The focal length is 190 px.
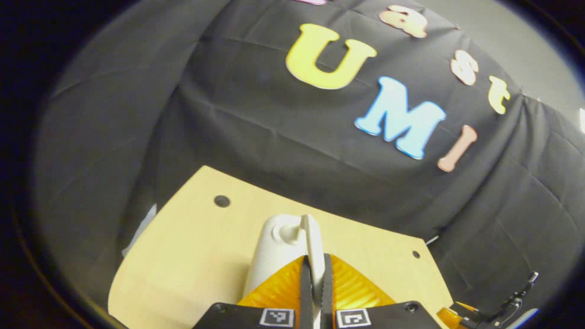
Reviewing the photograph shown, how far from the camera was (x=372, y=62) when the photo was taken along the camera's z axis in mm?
685

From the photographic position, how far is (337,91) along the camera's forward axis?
774mm

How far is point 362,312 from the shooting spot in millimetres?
58

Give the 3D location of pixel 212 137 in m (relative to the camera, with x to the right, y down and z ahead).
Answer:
(-0.443, -0.170, 0.981)

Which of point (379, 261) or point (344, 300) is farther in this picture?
point (379, 261)

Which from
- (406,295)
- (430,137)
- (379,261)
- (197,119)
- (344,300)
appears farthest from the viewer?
(197,119)

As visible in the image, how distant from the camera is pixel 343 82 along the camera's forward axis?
748 millimetres

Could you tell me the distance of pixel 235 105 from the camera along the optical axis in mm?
884

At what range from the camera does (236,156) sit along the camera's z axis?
1.00 meters

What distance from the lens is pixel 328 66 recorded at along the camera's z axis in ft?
2.40

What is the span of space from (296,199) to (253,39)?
3.208 ft

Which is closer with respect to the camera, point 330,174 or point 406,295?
point 406,295

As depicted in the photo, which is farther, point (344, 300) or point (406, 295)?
point (406, 295)

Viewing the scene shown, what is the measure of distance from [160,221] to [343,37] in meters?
1.05

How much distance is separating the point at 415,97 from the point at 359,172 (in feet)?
1.71

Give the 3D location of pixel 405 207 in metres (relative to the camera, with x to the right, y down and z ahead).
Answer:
(0.667, 0.286, 0.960)

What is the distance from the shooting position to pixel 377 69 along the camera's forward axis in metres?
0.70

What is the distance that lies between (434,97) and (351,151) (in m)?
0.54

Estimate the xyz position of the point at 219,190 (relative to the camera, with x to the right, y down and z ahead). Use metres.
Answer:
(-0.286, 0.109, 0.702)

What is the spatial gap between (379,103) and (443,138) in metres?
0.41

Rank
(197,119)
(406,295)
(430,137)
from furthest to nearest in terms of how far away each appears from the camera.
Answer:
1. (197,119)
2. (430,137)
3. (406,295)

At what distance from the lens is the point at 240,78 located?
0.82 metres

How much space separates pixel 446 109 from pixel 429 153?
0.29 meters
